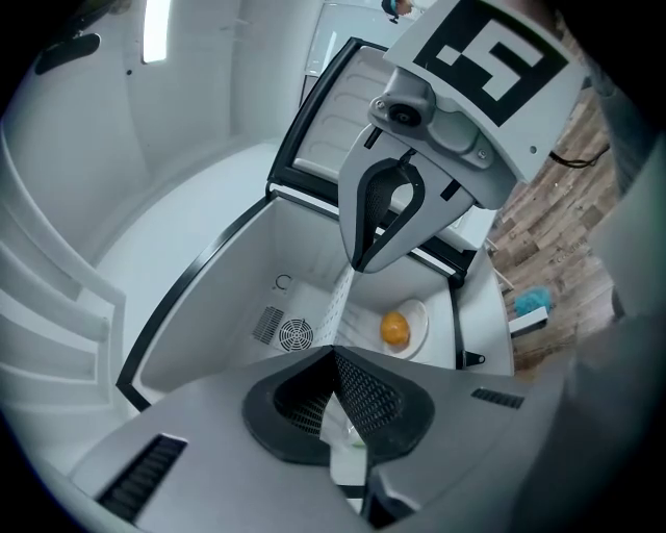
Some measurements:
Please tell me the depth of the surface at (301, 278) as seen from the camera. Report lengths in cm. 41.6 cm
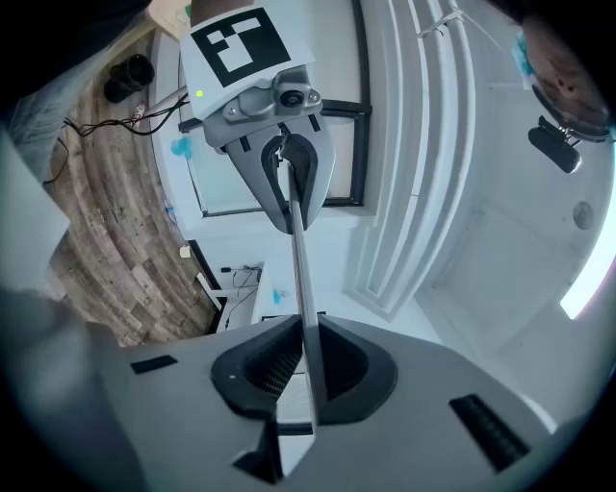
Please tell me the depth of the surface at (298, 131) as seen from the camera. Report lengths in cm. 10.9 cm
